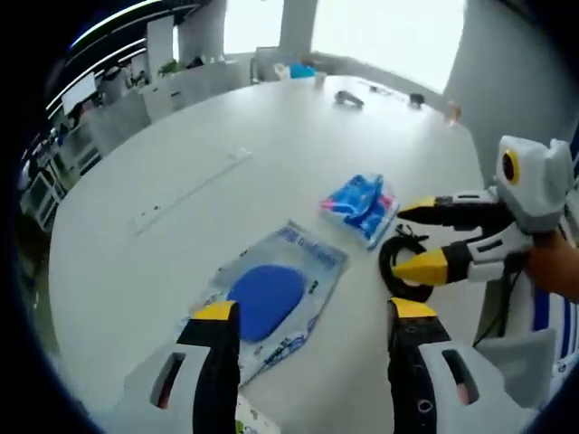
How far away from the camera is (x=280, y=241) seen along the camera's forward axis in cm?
26.2

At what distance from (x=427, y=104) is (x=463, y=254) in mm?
2142

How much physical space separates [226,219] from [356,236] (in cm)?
20.9

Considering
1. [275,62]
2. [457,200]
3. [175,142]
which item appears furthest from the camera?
[275,62]

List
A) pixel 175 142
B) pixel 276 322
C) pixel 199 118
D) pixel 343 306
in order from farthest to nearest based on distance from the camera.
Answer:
pixel 199 118
pixel 175 142
pixel 343 306
pixel 276 322

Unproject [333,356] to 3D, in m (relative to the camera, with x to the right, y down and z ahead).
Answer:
(0.031, 0.160, 0.186)

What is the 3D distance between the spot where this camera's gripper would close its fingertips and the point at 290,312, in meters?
0.11

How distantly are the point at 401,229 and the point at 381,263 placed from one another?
0.08 meters

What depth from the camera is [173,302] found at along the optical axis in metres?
0.20

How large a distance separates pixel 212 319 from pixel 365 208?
0.884 ft

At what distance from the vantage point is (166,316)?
7.25 inches

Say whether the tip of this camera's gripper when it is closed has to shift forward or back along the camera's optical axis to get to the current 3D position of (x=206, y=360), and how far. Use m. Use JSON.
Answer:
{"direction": "back", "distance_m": 0.077}

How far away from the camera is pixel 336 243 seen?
0.28 meters

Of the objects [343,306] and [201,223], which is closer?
[343,306]

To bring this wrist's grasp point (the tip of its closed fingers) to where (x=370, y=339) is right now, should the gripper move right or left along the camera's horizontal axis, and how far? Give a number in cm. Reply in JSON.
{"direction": "right", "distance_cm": 8.2}

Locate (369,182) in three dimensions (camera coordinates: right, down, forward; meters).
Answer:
(0.121, -0.078, 0.354)

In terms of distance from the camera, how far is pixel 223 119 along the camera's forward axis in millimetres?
519

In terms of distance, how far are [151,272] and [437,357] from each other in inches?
13.30

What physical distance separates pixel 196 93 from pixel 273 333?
5.641 feet

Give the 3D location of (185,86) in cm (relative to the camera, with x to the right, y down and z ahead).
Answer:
(-98.9, -109.9, 101.5)

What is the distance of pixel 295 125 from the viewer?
50.9 centimetres

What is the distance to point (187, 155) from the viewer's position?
39.0cm

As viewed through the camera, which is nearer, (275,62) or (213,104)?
(213,104)

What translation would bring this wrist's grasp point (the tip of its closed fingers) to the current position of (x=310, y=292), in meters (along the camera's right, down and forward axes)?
(0.007, 0.037, 0.105)

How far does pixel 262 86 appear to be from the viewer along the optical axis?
808mm

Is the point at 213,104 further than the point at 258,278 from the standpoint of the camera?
Yes

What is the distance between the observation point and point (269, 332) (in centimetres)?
19.2
